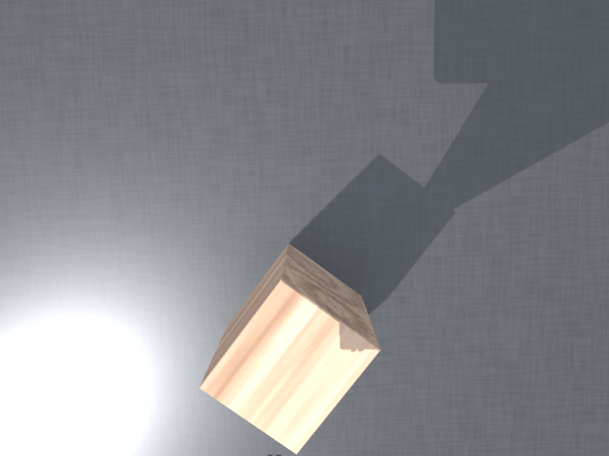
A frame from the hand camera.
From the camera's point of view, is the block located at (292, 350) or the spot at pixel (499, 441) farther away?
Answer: The spot at pixel (499, 441).
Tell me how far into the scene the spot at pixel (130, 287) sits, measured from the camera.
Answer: 23.7 cm.
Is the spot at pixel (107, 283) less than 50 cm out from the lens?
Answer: Yes.
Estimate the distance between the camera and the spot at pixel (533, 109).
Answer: 22.3 cm.
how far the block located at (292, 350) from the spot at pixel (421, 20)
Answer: 14.5 cm.
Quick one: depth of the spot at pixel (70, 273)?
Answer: 23.6 cm.
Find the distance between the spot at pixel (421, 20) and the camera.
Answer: 21.8 cm.
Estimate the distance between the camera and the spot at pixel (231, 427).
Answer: 24.8 cm.
